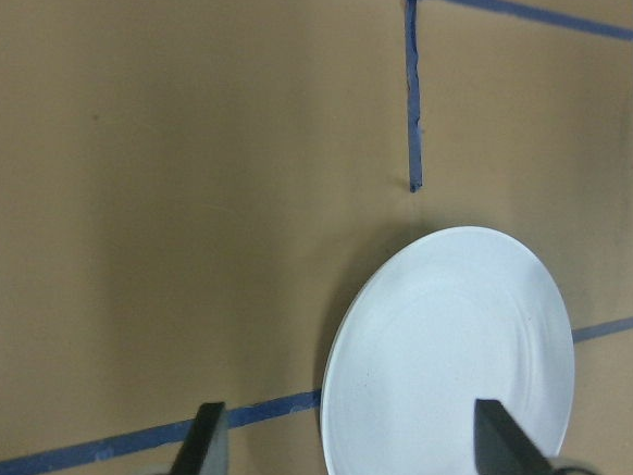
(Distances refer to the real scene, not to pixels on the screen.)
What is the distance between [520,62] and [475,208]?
0.359ft

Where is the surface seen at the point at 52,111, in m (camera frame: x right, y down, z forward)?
(-0.114, -0.055, 0.217)

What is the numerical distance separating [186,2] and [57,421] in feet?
0.667

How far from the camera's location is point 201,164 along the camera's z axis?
0.249m

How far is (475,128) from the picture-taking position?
33.5 centimetres

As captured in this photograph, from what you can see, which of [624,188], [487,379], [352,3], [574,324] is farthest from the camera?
[624,188]

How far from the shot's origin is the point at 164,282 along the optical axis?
0.242 meters

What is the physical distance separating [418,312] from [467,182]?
3.63 inches

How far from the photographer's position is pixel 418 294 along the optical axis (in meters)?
0.310

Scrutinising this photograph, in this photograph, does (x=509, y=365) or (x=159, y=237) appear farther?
(x=509, y=365)

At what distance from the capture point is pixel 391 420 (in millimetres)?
305

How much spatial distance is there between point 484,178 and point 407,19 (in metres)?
0.114

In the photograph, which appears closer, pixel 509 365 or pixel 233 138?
pixel 233 138

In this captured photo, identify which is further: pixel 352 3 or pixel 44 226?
pixel 352 3

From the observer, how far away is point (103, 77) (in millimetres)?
226

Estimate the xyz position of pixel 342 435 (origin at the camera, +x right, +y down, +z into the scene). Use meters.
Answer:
(0.014, 0.110, 0.280)

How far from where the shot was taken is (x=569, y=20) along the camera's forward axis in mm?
377

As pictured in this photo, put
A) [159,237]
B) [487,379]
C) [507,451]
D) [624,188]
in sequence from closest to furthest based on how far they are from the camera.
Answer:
1. [507,451]
2. [159,237]
3. [487,379]
4. [624,188]

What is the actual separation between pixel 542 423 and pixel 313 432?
18.1cm

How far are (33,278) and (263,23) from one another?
167 mm

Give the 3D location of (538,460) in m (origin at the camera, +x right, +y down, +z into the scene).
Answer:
(0.051, 0.051, 0.115)

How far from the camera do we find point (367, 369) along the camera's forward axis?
295mm

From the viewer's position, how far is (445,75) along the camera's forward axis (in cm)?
32.1
